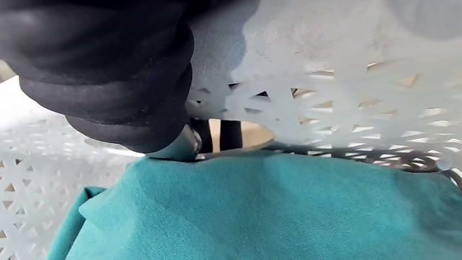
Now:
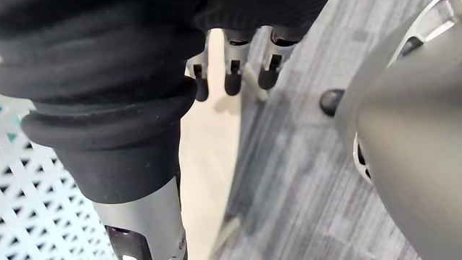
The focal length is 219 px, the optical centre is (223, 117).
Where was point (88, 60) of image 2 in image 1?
moved
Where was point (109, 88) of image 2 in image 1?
on the gripper
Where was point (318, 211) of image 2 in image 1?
out of view
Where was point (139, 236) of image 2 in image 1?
moved
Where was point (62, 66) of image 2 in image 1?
moved
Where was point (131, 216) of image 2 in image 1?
moved
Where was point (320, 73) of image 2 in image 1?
out of view
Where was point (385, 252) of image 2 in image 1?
out of view
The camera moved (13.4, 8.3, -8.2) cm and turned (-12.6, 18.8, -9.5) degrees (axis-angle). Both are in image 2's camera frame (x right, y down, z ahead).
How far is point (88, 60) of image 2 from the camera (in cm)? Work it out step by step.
Same point in image 1: it moved, so can't triangulate
Estimated depth: about 4.1 cm
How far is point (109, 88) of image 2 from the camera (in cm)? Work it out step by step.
Same point in image 1: it moves with the camera, so can't triangulate
Estimated depth: about 4.4 cm
